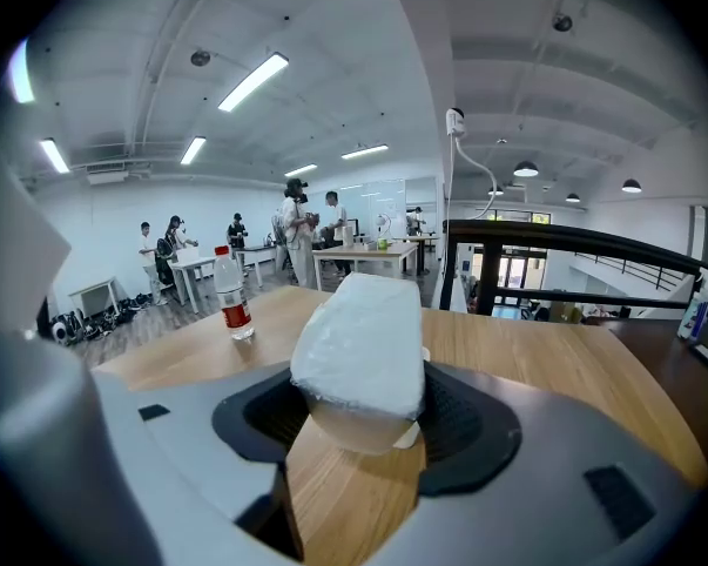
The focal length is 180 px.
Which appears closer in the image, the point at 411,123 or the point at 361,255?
the point at 361,255

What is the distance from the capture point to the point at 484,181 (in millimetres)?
4141

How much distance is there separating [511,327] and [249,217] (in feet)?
20.062

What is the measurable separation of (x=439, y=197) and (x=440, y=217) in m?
0.518

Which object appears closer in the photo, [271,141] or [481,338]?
[481,338]

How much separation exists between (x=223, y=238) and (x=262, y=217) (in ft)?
4.557

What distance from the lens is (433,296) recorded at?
2.227 meters

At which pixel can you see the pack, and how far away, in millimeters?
(361,334), 80 millimeters

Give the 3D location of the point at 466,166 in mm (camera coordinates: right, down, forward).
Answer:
(3290, -3446, 4047)

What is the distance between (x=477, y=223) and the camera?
0.467m

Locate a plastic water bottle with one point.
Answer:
(230, 291)

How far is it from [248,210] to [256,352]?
5865 mm

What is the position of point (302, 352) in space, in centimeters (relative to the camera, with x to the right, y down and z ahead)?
(-2.2, 3.0, 7.3)

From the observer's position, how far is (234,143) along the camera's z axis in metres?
3.356

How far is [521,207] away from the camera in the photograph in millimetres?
3824

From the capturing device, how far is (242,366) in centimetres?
29.9

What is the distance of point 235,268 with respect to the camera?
0.367 m

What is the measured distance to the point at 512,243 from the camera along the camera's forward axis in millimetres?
431

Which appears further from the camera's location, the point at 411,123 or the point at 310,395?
the point at 411,123
